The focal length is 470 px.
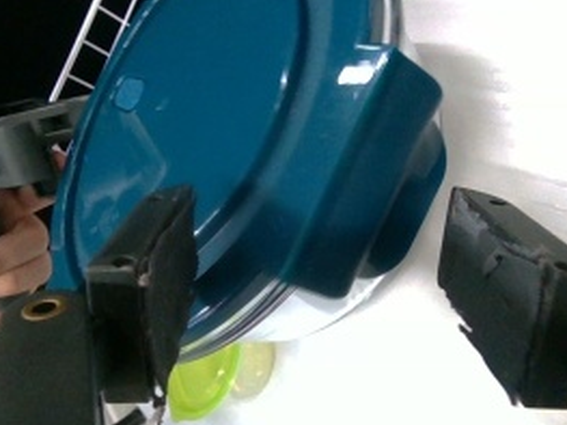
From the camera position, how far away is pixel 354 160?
0.120 meters

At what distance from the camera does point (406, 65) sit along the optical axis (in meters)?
0.120

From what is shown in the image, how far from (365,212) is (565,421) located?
0.233 meters

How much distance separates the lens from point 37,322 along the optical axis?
6.8cm

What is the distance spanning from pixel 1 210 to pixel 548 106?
370 mm

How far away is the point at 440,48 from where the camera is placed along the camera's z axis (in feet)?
1.304

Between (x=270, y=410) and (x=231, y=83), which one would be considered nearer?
(x=231, y=83)

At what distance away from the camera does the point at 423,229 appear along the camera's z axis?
354 mm

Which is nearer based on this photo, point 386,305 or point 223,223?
point 223,223

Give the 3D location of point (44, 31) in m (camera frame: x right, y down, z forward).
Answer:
(-0.526, -0.398, 1.001)

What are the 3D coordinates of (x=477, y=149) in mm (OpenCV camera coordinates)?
(141, -46, 344)

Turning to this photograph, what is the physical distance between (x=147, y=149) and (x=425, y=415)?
0.260 m

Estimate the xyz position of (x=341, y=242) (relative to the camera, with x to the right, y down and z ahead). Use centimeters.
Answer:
(1.5, 0.8, 12.5)

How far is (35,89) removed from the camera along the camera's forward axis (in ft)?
3.319

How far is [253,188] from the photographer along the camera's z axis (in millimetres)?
146

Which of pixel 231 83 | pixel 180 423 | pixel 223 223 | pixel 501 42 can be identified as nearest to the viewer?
pixel 223 223

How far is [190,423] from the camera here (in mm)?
485

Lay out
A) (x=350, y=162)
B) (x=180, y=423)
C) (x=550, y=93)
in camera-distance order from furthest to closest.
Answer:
1. (x=180, y=423)
2. (x=550, y=93)
3. (x=350, y=162)

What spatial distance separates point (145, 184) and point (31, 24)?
1009mm

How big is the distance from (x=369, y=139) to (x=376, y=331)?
280 millimetres

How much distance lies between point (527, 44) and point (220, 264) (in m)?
0.316

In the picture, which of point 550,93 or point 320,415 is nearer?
point 550,93

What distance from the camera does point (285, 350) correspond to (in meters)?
0.429
